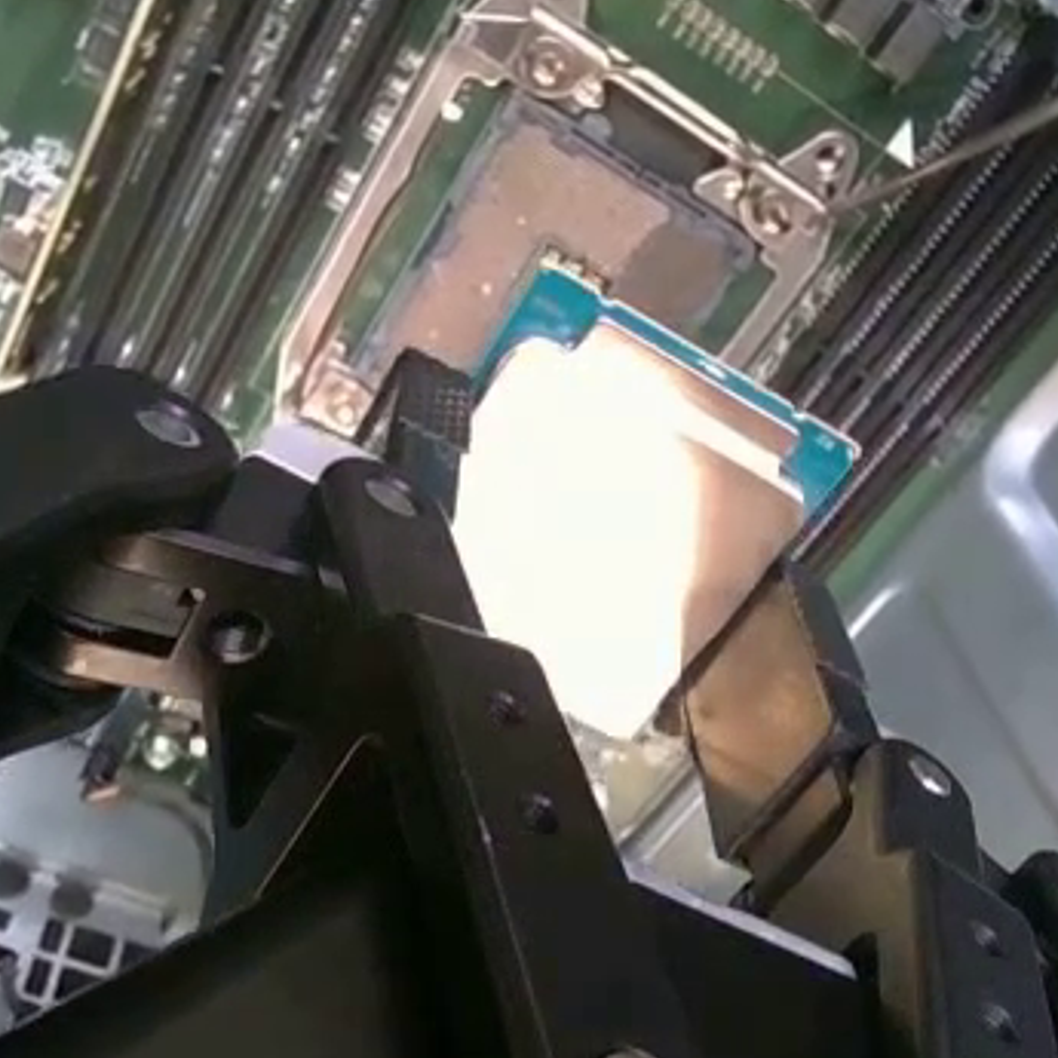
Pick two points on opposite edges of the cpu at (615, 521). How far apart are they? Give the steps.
Actual size ≈ 4.0 cm
Edges: (470, 433), (740, 598)
Size in the image = √((740 - 470)² + (598 - 433)²) = 316 px
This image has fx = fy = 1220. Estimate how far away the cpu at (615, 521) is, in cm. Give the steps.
Distance = focal length · actual size / size in the image = 1220 · 4.0 / 316 = 15.4 cm
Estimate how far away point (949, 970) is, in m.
0.089
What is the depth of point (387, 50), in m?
0.193
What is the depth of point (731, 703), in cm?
14.9
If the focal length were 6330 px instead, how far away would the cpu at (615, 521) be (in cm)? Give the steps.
Distance = focal length · actual size / size in the image = 6330 · 4.0 / 316 = 80.1 cm
